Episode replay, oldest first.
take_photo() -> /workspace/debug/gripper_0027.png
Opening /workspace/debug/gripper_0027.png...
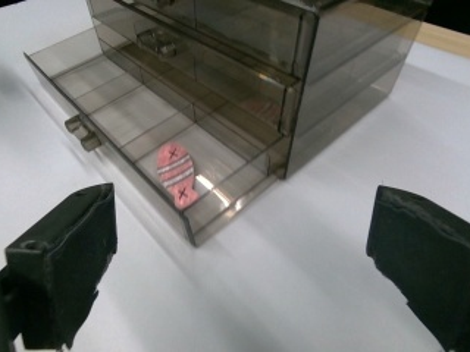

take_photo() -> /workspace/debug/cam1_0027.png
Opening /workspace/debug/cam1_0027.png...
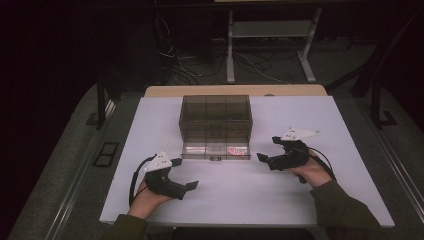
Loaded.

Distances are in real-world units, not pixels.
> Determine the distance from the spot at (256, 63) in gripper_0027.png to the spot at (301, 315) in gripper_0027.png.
The distance is about 12.7cm.
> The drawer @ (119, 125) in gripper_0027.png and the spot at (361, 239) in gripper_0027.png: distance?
18.5cm
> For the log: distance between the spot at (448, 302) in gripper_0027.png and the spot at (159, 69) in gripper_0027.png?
Roughly 23.7cm in a straight line.
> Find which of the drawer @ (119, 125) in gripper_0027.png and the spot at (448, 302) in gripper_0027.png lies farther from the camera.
The drawer @ (119, 125) in gripper_0027.png, it's more distant.
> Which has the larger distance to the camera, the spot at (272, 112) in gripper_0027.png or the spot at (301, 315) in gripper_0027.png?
The spot at (272, 112) in gripper_0027.png.
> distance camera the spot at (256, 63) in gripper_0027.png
It's roughly 16.9cm from the lens.
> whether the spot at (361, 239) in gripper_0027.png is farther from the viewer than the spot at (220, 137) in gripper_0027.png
Nope
